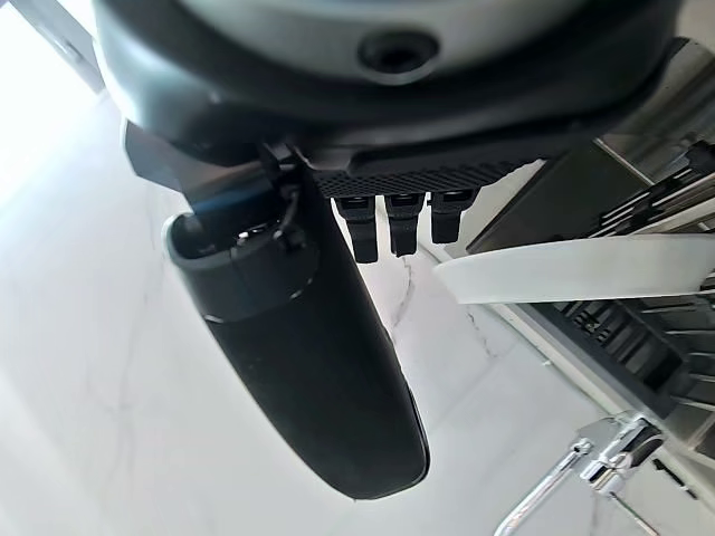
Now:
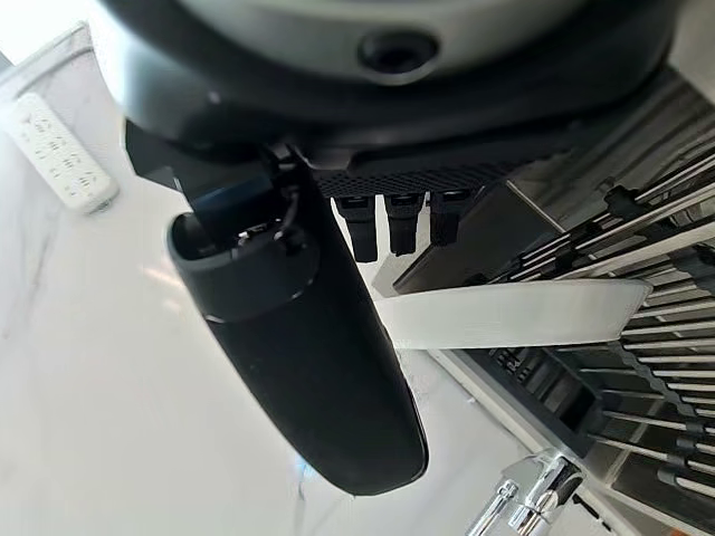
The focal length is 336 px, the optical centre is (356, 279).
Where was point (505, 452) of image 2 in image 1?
[581, 414]
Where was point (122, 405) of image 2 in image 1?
hidden
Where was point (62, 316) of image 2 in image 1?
hidden
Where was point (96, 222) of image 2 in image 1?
hidden
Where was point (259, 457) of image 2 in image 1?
hidden
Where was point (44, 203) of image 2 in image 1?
hidden
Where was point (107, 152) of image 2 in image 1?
hidden
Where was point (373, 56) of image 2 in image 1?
on the gripper
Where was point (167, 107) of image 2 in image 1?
on the gripper
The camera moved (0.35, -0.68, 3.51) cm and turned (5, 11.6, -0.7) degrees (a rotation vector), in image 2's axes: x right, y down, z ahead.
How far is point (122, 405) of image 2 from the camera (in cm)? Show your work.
In image 1: hidden, so can't triangulate
Depth by eye ≈ 47.0 cm
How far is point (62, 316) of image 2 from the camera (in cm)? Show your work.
In image 1: hidden, so can't triangulate
Depth by eye ≈ 48.6 cm
